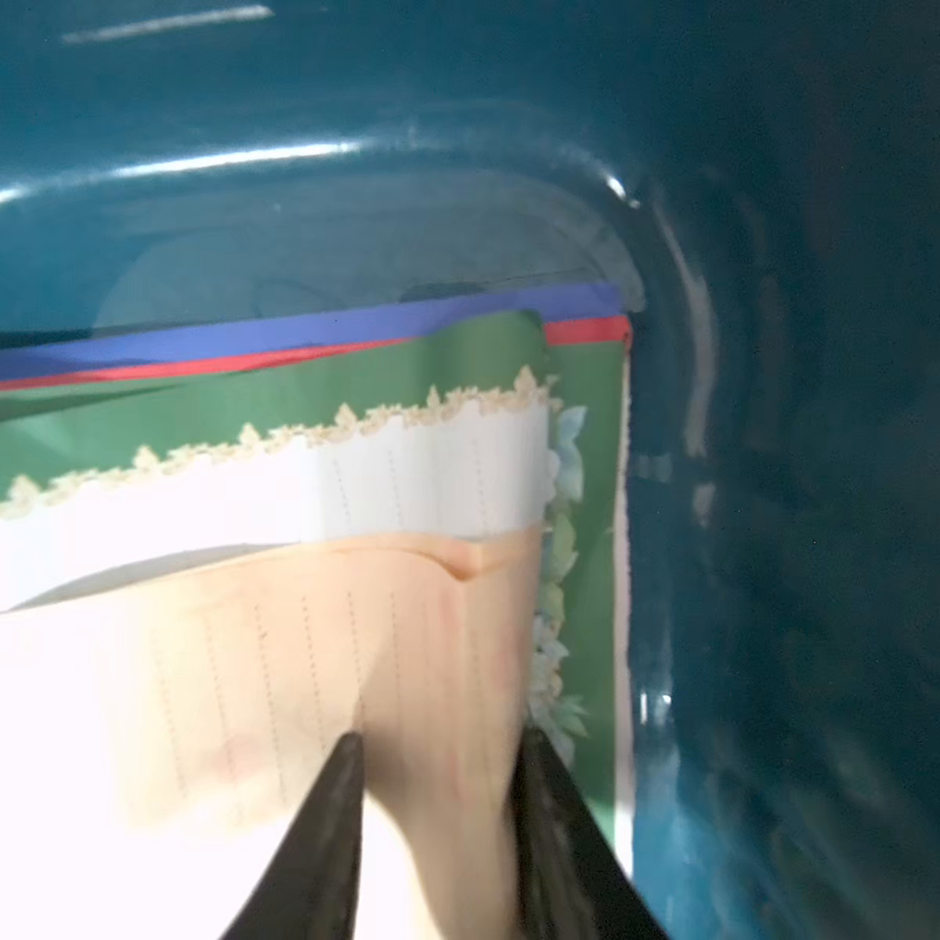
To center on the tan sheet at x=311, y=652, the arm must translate left.
